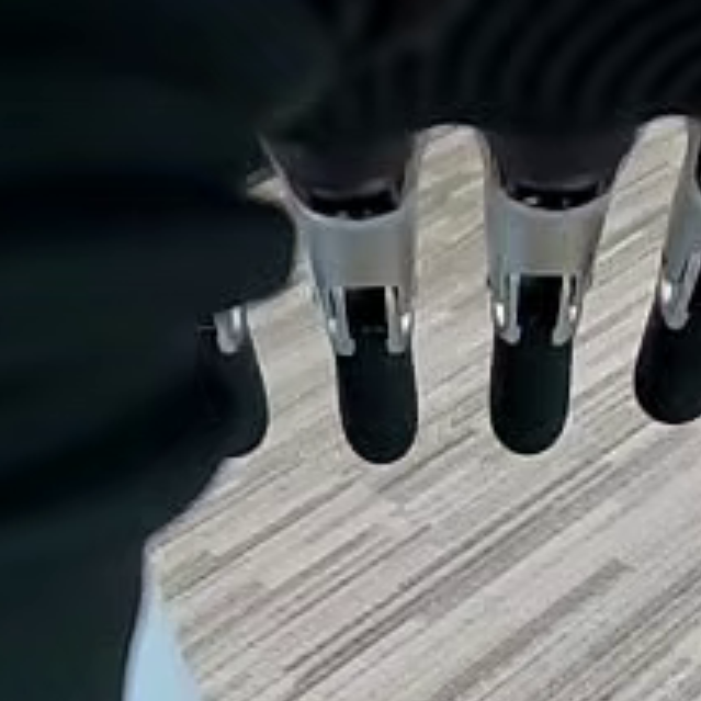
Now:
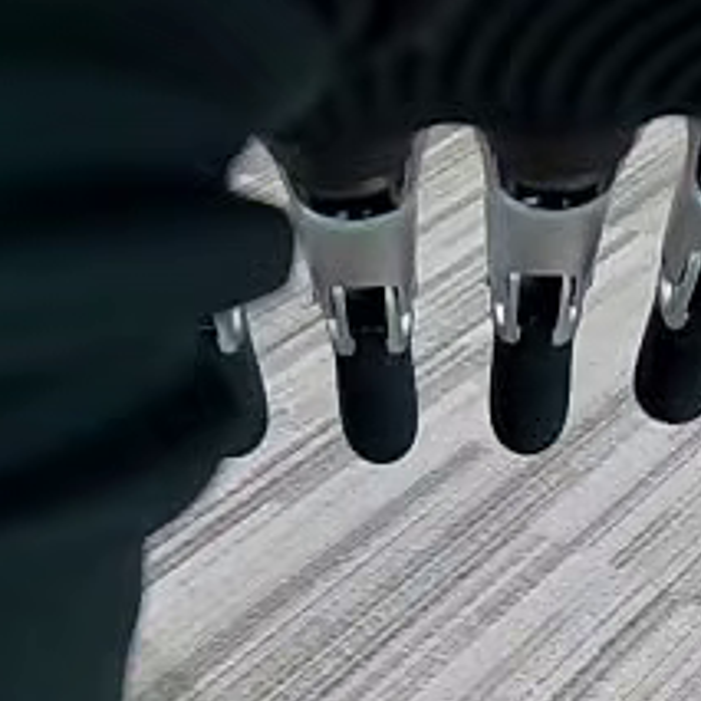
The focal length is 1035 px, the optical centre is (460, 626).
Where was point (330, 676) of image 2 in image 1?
out of view
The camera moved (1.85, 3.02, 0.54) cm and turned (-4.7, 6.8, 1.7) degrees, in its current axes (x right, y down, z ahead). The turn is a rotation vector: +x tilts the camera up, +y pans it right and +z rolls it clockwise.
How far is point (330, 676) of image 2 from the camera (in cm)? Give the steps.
Same point in image 1: out of view, so can't triangulate
Depth by eye ≈ 85.0 cm
